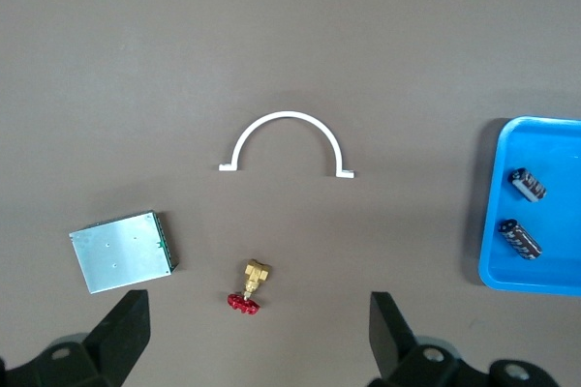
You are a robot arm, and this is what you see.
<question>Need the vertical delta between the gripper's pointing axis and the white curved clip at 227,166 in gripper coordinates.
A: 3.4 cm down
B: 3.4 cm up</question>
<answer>B</answer>
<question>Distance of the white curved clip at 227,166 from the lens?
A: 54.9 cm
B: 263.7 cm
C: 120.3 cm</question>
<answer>A</answer>
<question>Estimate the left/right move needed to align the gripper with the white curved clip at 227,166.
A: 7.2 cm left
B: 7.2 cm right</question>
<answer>A</answer>
